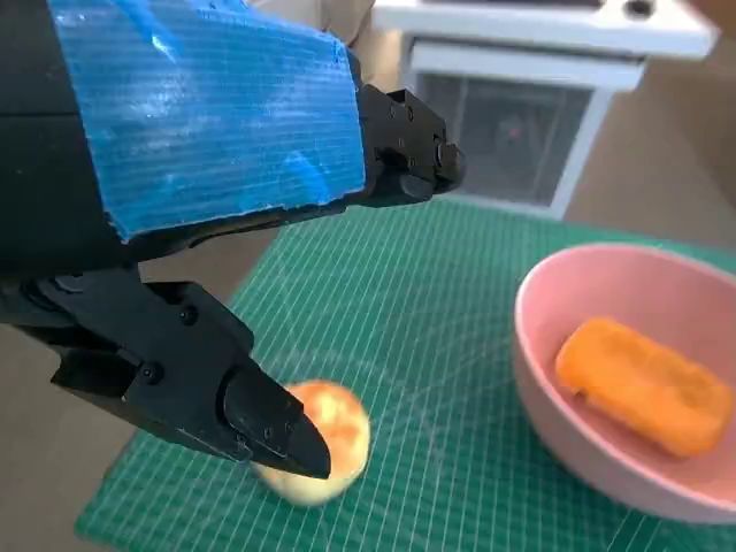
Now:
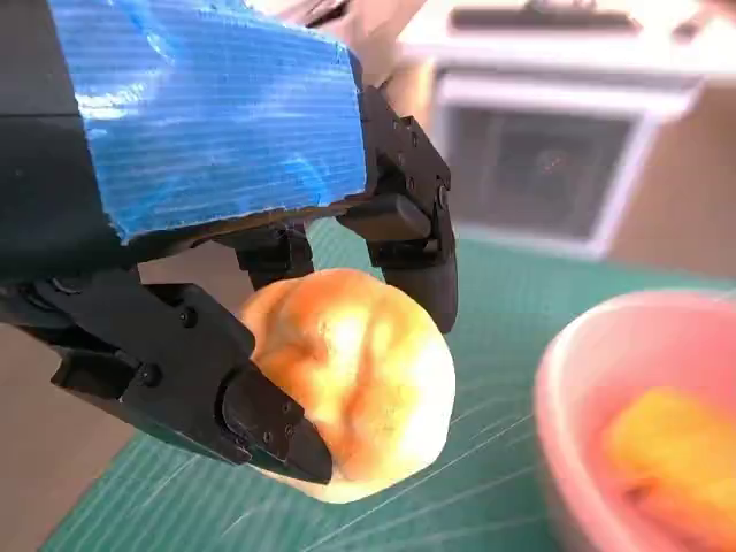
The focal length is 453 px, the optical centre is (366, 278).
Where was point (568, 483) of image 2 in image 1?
[532, 374]
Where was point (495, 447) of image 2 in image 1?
[474, 367]
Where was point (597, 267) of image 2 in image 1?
[556, 225]
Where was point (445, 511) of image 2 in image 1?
[438, 414]
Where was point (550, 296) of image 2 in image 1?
[516, 248]
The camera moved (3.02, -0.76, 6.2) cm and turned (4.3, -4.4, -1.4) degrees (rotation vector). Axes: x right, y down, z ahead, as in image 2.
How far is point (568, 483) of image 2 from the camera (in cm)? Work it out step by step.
Same point in image 1: (532, 374)
Lens distortion: small
Corrected for the turn = (532, 374) rotated by (-4.3, 4.4, 1.4) degrees = (573, 419)
Disparity in y = 419 − 483 = -64 px
Pixels from centre = 419 − 278 = 141 px
Depth = (focal length × move down − pixels from centre × move ahead) / disparity = (453 × (-0.76) − 141 × 6.2) / (-64) = (-344.28 − 874.2) / (-64) = -1218.48 / (-64) = 19.0 cm
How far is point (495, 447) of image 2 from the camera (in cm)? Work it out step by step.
Same point in image 1: (474, 367)
Lens distortion: small
Corrected for the turn = (474, 367) rotated by (-4.3, 4.4, 1.4) degrees = (511, 408)
Disparity in y = 408 − 447 = -39 px
Pixels from centre = 408 − 278 = 130 px
Depth = (focal length × move down − pixels from centre × move ahead) / disparity = (453 × (-0.76) − 130 × 6.2) / (-39) = (-344.28 − 806) / (-39) = -1150.28 / (-39) = 29.5 cm
